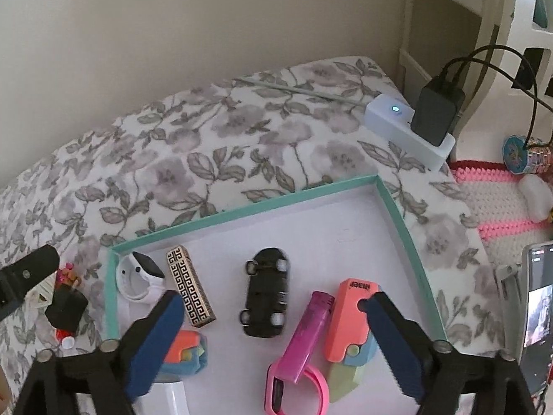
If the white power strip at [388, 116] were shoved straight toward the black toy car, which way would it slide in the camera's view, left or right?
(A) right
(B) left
B
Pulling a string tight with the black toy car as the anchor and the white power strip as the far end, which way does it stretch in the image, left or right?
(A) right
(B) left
A
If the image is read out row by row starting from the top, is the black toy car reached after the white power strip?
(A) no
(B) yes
B
